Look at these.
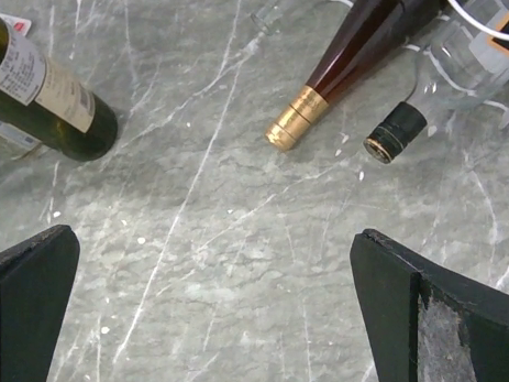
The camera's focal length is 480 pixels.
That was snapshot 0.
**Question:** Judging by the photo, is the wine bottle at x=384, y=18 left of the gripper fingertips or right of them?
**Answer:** Right.

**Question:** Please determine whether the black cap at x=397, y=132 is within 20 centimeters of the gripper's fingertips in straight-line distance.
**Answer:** No.

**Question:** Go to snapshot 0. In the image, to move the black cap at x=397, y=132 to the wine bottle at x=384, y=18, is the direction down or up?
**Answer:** Up.

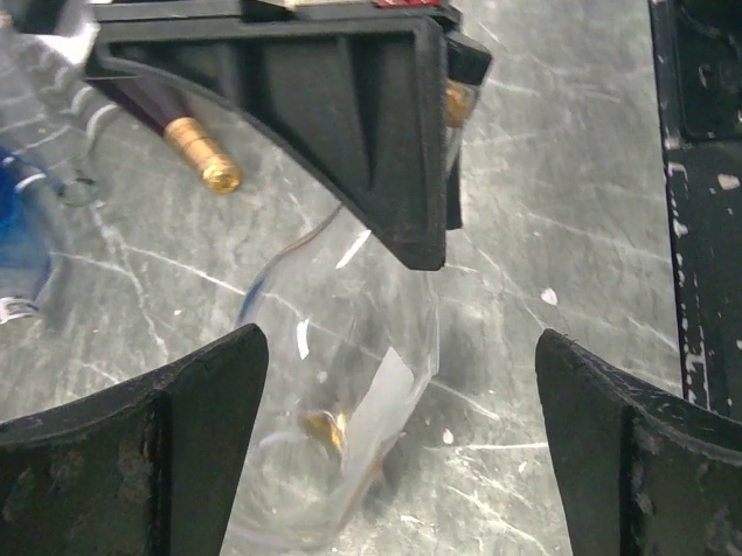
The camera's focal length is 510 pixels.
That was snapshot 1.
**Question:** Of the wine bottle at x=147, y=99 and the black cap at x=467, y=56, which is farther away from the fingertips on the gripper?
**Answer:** The wine bottle.

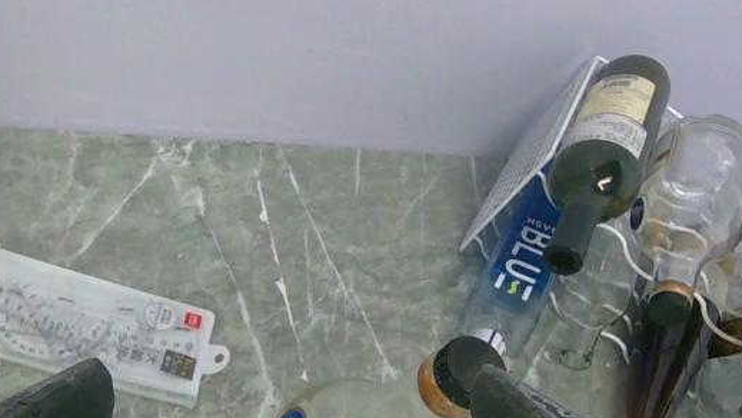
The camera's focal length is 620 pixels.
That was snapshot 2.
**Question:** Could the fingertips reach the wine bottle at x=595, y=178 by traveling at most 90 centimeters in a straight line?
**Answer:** Yes.

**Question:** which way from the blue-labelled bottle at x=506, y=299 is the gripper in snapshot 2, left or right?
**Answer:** Left.

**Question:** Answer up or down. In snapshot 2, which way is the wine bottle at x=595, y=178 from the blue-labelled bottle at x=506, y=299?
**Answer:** Up.

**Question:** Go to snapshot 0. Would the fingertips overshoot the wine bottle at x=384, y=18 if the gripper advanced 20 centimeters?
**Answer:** No.

